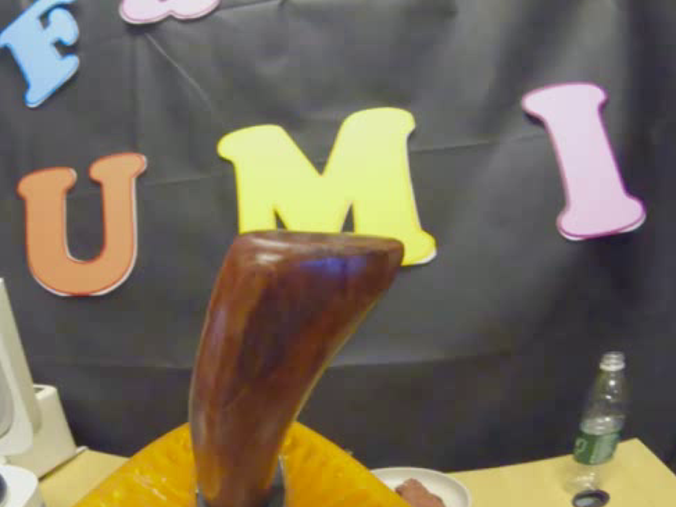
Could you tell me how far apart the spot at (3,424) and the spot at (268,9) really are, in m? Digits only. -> 0.929
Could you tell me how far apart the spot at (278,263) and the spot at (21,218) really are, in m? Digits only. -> 0.912
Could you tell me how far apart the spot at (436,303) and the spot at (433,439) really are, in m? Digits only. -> 0.270
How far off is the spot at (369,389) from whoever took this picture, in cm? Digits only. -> 72.4
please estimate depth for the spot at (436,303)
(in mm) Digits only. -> 729
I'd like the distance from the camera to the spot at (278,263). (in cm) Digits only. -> 7.6
